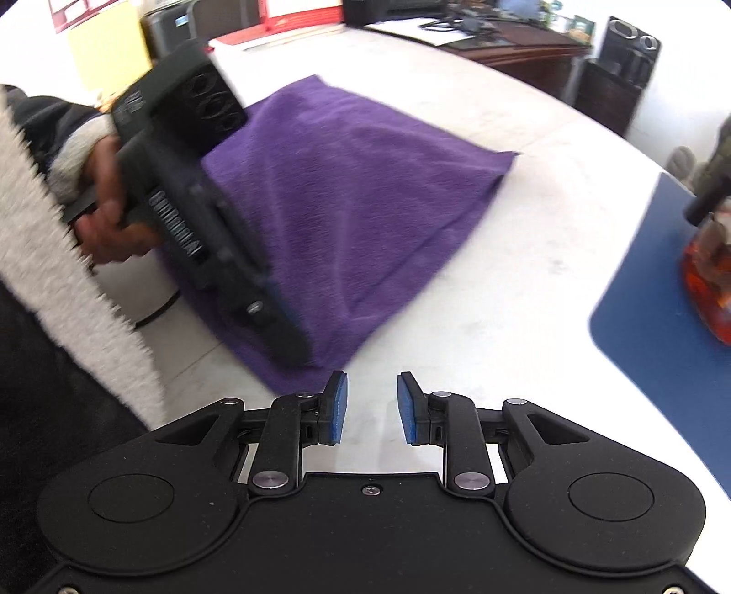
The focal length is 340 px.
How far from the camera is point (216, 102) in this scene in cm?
15.8

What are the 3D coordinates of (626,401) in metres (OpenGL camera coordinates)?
(0.184, -0.073, -0.188)

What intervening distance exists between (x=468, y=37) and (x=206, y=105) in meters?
0.892

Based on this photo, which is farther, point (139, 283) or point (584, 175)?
point (584, 175)

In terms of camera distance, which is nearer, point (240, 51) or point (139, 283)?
point (139, 283)

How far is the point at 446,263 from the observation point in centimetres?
24.9

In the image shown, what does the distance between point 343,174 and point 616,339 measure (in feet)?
0.892

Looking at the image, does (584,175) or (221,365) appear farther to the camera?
(584,175)

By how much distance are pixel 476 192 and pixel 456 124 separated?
0.467 feet

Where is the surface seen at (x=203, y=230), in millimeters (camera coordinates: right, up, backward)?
(-76, 32, -139)

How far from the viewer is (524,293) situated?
23.6 cm

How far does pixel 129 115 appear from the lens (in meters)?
0.130

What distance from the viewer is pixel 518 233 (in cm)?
26.8

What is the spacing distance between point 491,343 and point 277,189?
0.219 meters

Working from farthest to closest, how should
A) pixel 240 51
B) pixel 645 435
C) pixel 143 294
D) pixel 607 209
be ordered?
pixel 240 51
pixel 607 209
pixel 143 294
pixel 645 435

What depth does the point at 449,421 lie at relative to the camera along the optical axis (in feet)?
0.263

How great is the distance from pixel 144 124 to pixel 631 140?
2.020 m

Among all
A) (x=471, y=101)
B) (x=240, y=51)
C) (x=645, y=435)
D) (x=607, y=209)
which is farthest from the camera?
(x=240, y=51)

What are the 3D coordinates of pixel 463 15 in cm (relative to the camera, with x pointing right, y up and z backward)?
(34.7, 106.3, -91.2)

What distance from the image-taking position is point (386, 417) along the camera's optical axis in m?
0.190

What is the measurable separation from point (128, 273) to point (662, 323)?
1.548 feet

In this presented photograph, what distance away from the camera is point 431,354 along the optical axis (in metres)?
0.211

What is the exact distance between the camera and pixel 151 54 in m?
0.548
